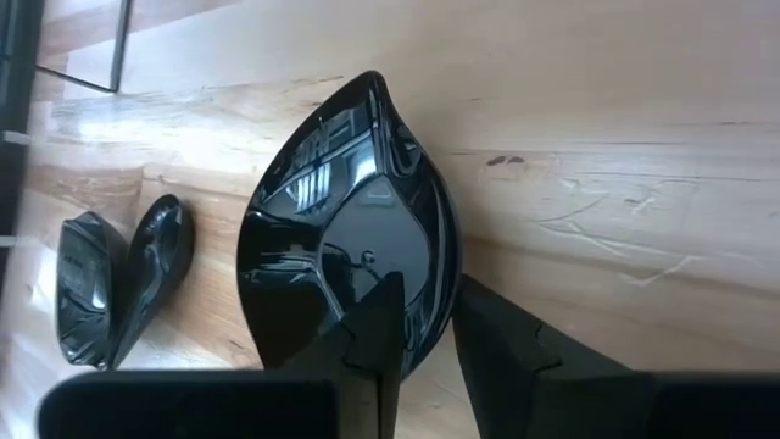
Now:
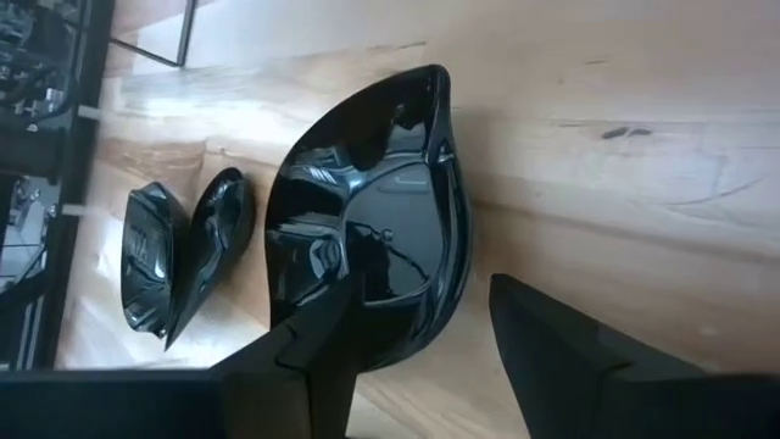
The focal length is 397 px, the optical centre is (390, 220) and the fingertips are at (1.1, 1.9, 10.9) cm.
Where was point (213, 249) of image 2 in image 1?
[154, 276]
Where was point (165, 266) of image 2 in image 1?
[103, 295]
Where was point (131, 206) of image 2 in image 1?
[64, 236]
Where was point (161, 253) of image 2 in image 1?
[99, 282]
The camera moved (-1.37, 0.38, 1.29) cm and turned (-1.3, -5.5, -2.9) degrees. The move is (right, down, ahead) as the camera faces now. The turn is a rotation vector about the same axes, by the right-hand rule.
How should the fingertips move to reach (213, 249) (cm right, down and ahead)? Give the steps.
Same point in image 1: (154, 276)
Lens distortion: small, but the shift is too small to rely on once the turn is undone
Depth by eye ≈ 20.4 cm
Right of the camera = (x − centre x) × depth ÷ focal length = (213 − 390) × 20.4 ÷ 397 = -9.1 cm
Down from the camera = (y − centre y) × depth ÷ focal length = (249 − 220) × 20.4 ÷ 397 = 1.5 cm
Offset = (right, down, depth) − fingertips = (-9.1, 1.5, 20.4) − (1.1, 1.9, 10.9) = (-10.2, -0.4, 9.5) cm
Would the fingertips close on that exact spot? no
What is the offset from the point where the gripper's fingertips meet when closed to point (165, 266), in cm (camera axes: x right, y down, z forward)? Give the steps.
Same point in image 1: (103, 295)
Lens distortion: small, but the shift is too small to rely on once the turn is undone
Depth by eye ≈ 21.7 cm
Right of the camera = (x − centre x) × depth ÷ focal length = (165 − 390) × 21.7 ÷ 397 = -12.3 cm
Down from the camera = (y − centre y) × depth ÷ focal length = (266 − 220) × 21.7 ÷ 397 = 2.5 cm
Offset = (right, down, depth) − fingertips = (-12.3, 2.5, 21.7) − (1.1, 1.9, 10.9) = (-13.4, 0.6, 10.8) cm
Would the fingertips close on that exact spot? no
